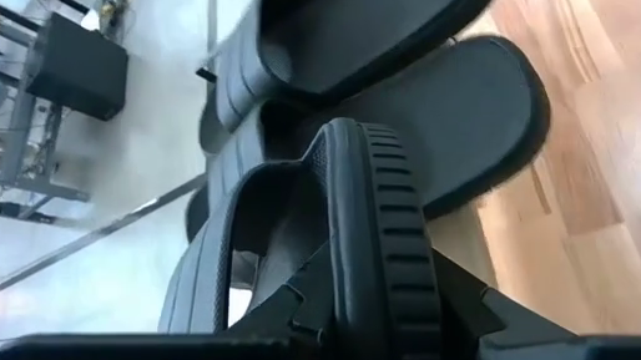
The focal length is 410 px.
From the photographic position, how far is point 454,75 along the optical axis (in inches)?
7.94

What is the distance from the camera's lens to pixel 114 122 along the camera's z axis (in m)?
3.23

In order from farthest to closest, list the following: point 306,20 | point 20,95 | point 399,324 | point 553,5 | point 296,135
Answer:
point 20,95, point 553,5, point 306,20, point 296,135, point 399,324

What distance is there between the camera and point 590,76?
32.5 cm

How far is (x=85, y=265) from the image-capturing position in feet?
9.33

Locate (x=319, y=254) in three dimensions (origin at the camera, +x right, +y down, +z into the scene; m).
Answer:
(0.000, 0.016, 0.089)

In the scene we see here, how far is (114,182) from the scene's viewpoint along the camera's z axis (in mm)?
2931

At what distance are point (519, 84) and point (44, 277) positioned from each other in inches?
152.19

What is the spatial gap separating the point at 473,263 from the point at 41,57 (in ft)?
11.22

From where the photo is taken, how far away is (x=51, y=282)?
3120mm

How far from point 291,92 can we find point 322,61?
0.04 m

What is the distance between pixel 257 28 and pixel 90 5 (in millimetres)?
4787

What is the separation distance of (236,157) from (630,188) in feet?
0.93

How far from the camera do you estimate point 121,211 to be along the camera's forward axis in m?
2.75

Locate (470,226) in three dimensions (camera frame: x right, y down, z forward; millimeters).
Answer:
(73, 22, 192)

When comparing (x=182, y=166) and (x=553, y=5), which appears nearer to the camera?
(x=553, y=5)

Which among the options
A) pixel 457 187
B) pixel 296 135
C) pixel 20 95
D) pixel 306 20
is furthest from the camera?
pixel 20 95

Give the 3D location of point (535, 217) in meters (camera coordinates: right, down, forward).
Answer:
(0.178, 0.031, 0.323)

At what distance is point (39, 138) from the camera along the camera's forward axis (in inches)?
126.45

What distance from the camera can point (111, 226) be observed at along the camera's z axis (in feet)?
9.08

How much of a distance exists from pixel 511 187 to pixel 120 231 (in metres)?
2.77

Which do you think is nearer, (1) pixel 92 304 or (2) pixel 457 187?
(2) pixel 457 187

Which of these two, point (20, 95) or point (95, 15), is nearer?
point (20, 95)
